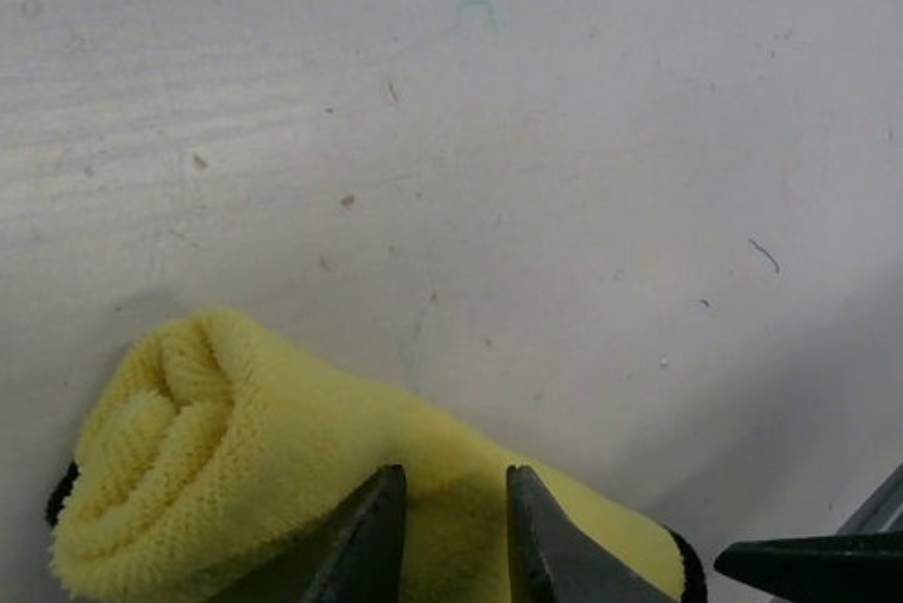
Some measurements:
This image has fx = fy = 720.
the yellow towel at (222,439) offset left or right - 38 millimetres to the left
